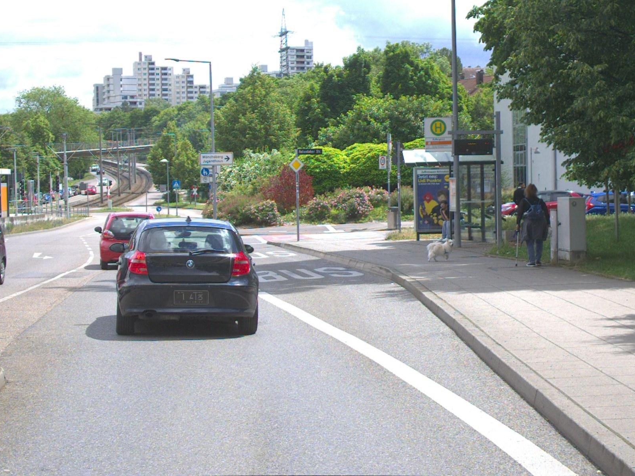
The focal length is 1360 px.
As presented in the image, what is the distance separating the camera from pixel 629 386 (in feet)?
34.5

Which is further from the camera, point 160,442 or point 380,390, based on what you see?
point 380,390

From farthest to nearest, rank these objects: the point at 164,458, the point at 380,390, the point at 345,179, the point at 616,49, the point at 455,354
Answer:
the point at 345,179
the point at 616,49
the point at 455,354
the point at 380,390
the point at 164,458

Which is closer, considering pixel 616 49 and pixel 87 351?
pixel 87 351

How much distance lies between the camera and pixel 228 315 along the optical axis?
15.5 m

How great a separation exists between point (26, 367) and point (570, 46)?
1479 cm

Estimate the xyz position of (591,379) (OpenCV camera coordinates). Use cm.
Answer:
(220, 113, 1094)

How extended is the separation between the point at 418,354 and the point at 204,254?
2882 mm

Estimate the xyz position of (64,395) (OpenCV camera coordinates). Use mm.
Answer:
(-2104, 1299, 11278)

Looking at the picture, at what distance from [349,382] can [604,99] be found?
1233cm

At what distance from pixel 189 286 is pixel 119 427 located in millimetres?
5722

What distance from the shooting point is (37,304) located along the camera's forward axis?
71.9 ft

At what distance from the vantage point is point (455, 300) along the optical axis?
64.0 ft

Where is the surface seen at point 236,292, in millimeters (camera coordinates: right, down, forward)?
(-921, 617, 15462)

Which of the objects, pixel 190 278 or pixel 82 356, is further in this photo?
pixel 190 278

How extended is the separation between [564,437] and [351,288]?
1611 cm

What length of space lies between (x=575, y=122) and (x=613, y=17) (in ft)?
6.74

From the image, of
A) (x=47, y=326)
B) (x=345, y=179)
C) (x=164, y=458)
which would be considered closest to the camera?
(x=164, y=458)

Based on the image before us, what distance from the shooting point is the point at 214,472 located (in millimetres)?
7980

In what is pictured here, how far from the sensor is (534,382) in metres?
10.9

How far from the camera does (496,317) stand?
54.2 feet

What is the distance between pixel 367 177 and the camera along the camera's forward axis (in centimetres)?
7603

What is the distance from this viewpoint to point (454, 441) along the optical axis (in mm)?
9064
